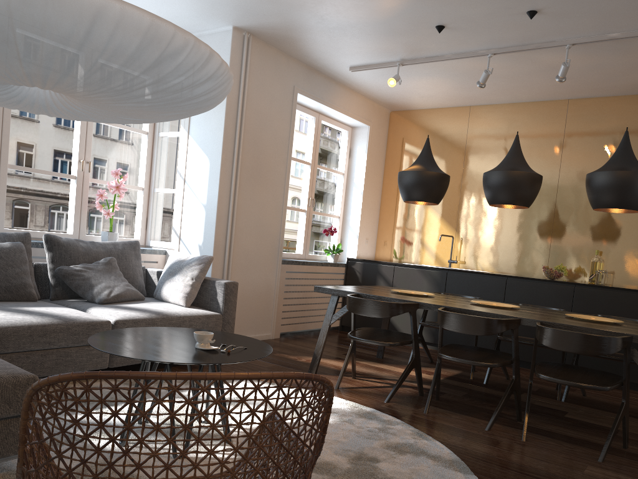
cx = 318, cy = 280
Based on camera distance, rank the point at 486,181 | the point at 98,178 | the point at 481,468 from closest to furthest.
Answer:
1. the point at 481,468
2. the point at 486,181
3. the point at 98,178

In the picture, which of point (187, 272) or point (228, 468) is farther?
point (187, 272)

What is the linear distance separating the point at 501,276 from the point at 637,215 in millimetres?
1447

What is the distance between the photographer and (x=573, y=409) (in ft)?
13.1

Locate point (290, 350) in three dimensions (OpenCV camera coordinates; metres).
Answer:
(-0.27, 0.65, 5.14)

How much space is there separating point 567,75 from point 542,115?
0.86 m

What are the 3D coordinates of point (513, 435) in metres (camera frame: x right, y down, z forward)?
(1.14, 0.91, 3.23)

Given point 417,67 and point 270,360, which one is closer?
point 270,360

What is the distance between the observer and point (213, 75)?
6.63 feet

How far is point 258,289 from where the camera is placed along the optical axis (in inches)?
212

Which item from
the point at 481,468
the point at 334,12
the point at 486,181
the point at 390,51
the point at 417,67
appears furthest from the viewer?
the point at 417,67

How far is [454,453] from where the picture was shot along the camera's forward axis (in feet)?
9.33

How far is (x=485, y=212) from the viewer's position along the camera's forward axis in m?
6.32

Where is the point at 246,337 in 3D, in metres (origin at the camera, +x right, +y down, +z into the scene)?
(-0.38, 0.30, 2.91)

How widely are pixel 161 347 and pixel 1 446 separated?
706mm

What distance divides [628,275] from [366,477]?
4307 mm

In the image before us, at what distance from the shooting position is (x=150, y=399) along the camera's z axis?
320 centimetres

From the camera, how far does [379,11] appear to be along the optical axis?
13.6 ft

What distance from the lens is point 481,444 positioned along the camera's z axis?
302 centimetres

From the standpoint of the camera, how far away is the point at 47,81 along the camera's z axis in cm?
186

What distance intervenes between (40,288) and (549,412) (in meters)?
3.73

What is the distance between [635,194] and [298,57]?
3330 mm

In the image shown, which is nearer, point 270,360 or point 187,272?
point 187,272
